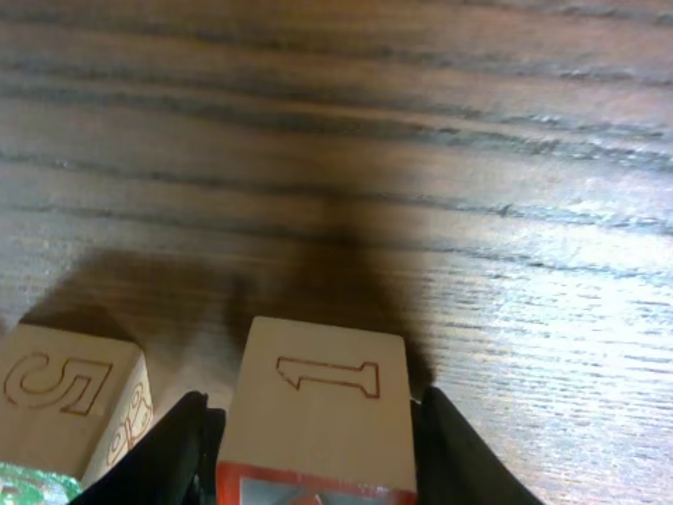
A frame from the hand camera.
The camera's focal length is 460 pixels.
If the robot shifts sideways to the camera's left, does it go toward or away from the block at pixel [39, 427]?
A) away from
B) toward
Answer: B)
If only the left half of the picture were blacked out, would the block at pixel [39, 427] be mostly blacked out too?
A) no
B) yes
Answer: B)
